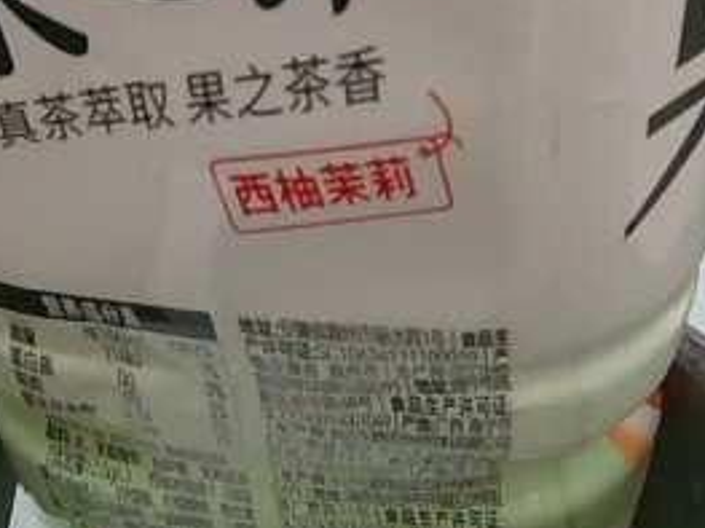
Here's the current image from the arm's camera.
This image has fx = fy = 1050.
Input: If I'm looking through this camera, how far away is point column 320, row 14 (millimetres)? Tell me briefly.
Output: Point column 320, row 14 sits about 74 millimetres away.
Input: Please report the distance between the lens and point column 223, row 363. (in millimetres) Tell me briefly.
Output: Estimated at 99 millimetres.
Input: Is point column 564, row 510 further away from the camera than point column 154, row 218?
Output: Yes.
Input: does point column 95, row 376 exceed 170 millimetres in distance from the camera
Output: No.
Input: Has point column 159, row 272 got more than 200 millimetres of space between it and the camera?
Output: No.
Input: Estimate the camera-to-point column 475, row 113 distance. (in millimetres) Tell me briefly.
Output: The depth is 79 millimetres.
